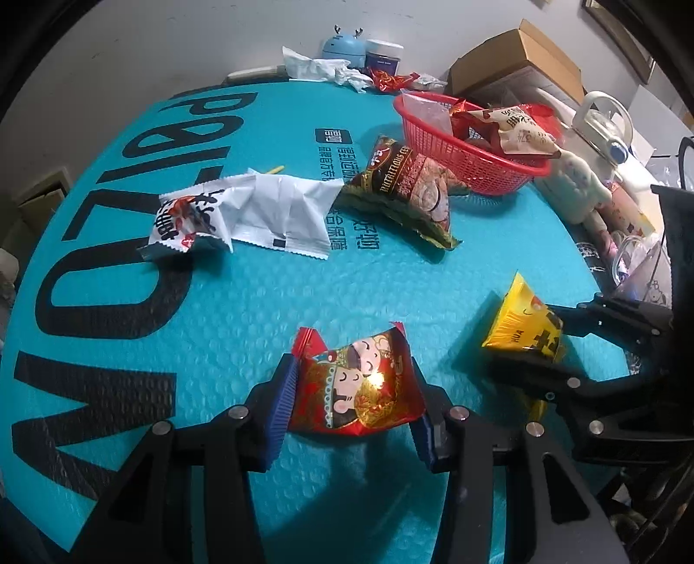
Input: Compute the depth of the spot at (345, 335) in camera coordinates.
Output: 5.6 inches.
Input: Tell me which of the teal mat seen at (243, 303) and the spot at (327, 93) sits nearer to the lens.
Output: The teal mat seen at (243, 303).
Input: How far off is the dark green snack bag seen at (407, 191) from whoever took this picture?
Output: 6.3 inches.
Input: For this image, determine the depth of the red snack packet seen at (357, 385).
Output: 3.9 inches.
